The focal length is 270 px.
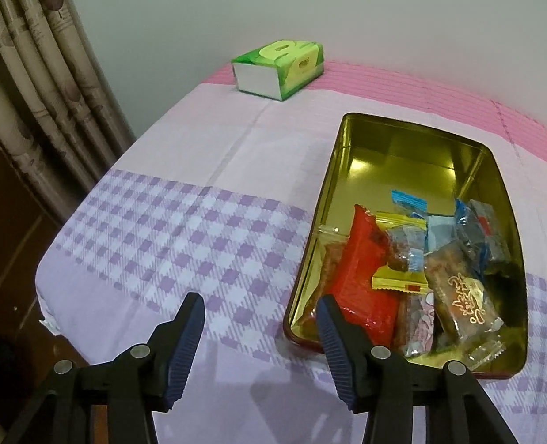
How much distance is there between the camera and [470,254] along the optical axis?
6.25 inches

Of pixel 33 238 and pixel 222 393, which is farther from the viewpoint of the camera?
pixel 33 238

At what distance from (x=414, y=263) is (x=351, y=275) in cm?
4.4

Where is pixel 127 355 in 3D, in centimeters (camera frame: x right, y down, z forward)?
(-4.5, 4.1, 6.8)

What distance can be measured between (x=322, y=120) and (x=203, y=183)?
0.18 meters

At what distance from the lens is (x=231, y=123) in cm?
35.5

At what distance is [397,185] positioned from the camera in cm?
25.7

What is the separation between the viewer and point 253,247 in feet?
0.76

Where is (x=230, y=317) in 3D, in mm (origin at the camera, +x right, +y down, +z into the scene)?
(-32, 73, 196)

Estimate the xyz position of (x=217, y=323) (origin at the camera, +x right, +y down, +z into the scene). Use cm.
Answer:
(-4.2, 7.8, 19.4)

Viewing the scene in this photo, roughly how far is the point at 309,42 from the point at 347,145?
9.54 inches

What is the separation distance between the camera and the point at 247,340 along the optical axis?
7.27 inches

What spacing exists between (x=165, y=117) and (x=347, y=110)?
28.4 centimetres

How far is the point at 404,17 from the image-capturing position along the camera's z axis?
341 mm

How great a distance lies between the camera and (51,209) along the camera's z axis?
0.69 metres

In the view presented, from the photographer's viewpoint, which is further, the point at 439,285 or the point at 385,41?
the point at 385,41

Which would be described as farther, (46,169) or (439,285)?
(46,169)

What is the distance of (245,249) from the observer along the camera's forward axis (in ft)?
0.76

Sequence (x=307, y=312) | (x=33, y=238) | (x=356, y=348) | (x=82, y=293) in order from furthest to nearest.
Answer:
(x=33, y=238) → (x=82, y=293) → (x=307, y=312) → (x=356, y=348)

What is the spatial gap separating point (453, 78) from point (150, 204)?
1.837 feet

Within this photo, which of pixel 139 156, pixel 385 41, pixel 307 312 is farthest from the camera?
pixel 385 41

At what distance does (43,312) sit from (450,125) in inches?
23.75

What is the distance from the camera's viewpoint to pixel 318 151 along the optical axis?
0.30 meters
